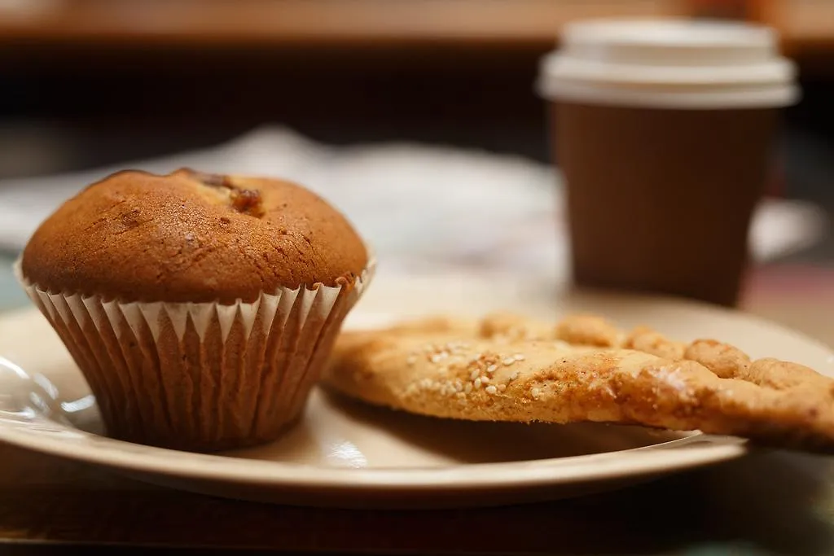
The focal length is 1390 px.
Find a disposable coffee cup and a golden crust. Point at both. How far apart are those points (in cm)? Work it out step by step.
Disposable coffee cup: pixel (665, 149), depth ≈ 40.6 cm
Golden crust: pixel (192, 239), depth ≈ 29.8 cm
Difference across the image ≈ 12.4 cm
Depth difference = 40.6 - 29.8 = 10.8 cm
Straight-line distance = √(difference across the image² + depth difference²) = √(12.4² + 10.8²) = 16.4 cm
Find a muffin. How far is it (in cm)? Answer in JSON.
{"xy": [196, 302], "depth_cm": 29.3}
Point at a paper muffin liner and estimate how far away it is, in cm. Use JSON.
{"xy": [199, 361], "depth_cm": 30.6}
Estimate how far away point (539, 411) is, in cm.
29.5
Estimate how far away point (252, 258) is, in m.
0.299
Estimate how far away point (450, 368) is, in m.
0.320
